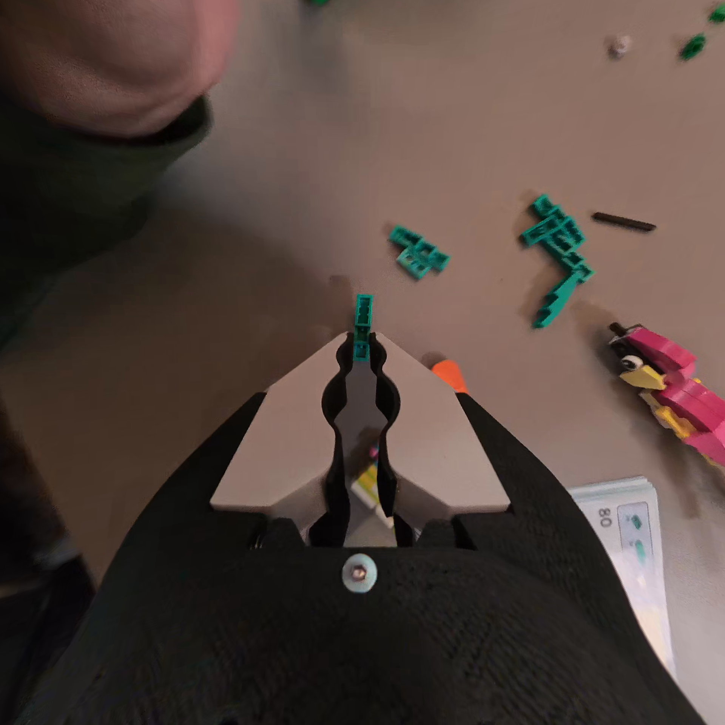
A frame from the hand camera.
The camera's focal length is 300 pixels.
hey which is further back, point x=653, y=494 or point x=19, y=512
point x=19, y=512

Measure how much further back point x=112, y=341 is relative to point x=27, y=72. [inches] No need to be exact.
4 inches

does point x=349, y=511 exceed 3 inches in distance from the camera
yes

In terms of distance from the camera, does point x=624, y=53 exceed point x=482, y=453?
yes

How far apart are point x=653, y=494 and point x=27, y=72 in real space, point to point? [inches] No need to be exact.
12 inches

